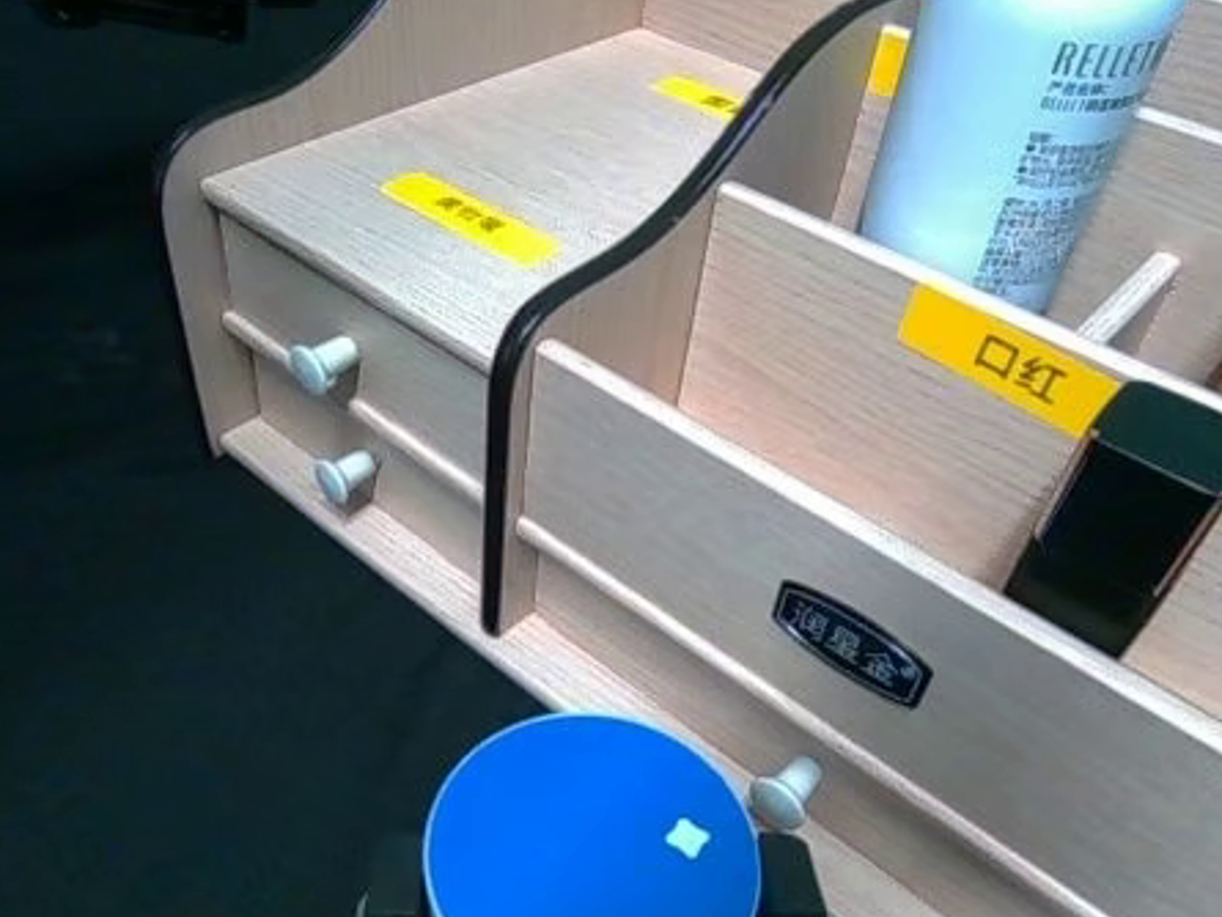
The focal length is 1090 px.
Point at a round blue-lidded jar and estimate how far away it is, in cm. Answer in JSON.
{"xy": [594, 879], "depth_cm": 14.9}
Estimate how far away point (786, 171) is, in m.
0.249
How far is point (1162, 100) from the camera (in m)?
0.263
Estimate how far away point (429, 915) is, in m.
0.148
